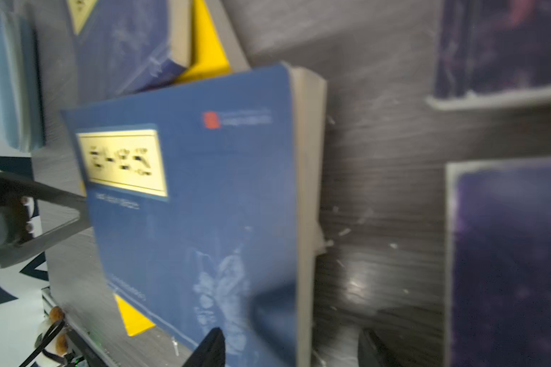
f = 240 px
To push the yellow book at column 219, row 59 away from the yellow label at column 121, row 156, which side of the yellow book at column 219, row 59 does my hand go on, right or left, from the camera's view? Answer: left
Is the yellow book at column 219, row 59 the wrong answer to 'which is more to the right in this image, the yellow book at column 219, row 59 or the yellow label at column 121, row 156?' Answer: no
